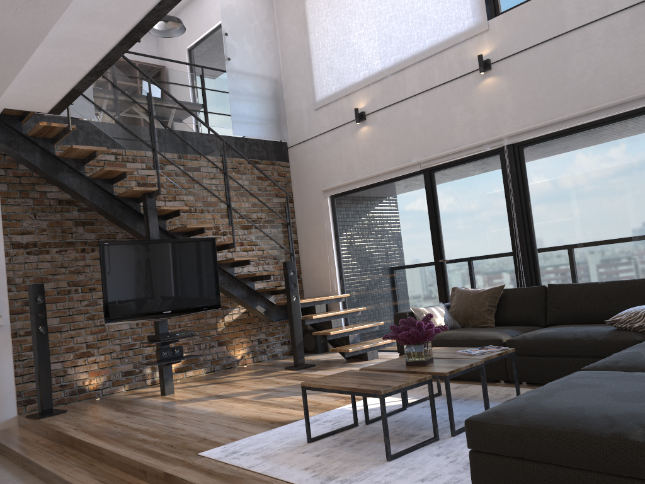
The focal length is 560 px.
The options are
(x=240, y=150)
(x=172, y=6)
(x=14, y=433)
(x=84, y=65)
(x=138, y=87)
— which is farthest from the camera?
(x=240, y=150)

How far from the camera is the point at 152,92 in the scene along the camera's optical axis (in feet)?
22.1

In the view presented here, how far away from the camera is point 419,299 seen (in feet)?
20.9

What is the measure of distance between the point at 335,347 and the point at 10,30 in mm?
4864

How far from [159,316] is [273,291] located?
5.66 feet

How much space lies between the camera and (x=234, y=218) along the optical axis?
19.7 ft

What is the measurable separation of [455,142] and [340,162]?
173cm

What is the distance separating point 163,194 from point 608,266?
4.74m

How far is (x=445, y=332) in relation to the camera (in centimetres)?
477

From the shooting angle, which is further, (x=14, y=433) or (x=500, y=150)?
(x=500, y=150)

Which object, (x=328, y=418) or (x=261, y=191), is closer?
(x=328, y=418)

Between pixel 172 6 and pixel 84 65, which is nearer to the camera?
pixel 172 6

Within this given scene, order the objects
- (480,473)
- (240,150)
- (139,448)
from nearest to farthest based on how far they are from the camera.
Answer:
(480,473) → (139,448) → (240,150)

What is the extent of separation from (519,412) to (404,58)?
5.05 m

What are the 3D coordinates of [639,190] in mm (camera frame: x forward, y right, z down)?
(4653, 2642, -505)

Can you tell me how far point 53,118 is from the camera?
19.1 ft

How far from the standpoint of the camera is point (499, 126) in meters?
5.48

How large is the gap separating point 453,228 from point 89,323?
398 centimetres

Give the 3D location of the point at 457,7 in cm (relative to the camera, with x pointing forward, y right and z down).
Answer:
(576, 139, -251)

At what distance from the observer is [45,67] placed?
13.1 feet

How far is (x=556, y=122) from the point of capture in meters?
5.03

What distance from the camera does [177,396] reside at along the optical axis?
534cm

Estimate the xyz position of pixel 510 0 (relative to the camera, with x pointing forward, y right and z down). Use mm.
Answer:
(5403, 1819, -2414)
